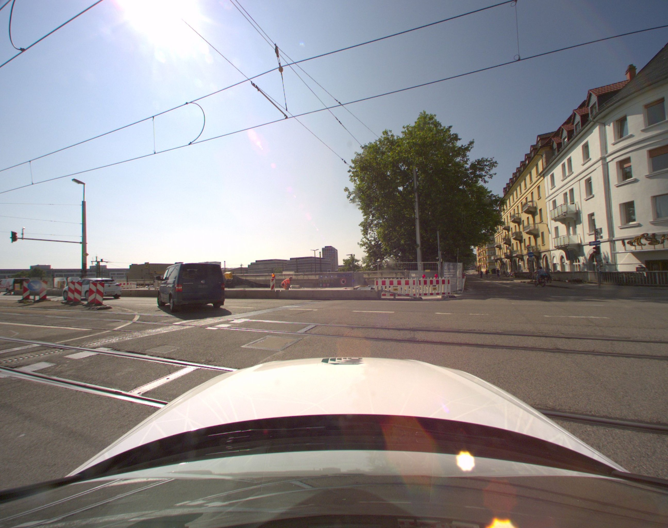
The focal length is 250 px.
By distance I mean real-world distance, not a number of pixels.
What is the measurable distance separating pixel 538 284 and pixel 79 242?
4632 centimetres

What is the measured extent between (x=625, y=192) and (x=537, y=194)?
20551 millimetres

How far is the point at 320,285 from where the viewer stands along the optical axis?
24.0 m

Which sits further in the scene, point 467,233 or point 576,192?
point 576,192

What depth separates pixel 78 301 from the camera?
1351 cm

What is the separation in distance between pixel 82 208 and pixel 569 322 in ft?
134

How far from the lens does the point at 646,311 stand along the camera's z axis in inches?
301

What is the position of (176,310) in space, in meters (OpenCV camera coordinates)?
(-6.21, 1.82, 9.55)

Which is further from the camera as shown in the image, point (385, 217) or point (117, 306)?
point (385, 217)

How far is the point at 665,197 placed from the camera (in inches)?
712

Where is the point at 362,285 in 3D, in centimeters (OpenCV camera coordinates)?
(206, 201, 2183)

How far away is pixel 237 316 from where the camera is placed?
852 cm

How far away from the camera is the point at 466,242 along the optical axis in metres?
24.1

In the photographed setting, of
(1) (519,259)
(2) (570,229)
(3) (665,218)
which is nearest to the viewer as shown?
(3) (665,218)

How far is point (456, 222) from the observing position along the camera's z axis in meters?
20.3

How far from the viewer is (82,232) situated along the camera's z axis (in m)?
27.4

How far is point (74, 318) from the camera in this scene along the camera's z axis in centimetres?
892

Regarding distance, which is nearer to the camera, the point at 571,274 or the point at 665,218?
the point at 665,218

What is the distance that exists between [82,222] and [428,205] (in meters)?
36.6

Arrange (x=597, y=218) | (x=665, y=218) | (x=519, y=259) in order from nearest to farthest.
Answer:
(x=665, y=218) < (x=597, y=218) < (x=519, y=259)

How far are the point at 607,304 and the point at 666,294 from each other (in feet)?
22.9

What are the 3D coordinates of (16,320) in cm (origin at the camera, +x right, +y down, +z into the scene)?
(-1117, 198, 867)

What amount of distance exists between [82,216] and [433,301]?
3692 cm
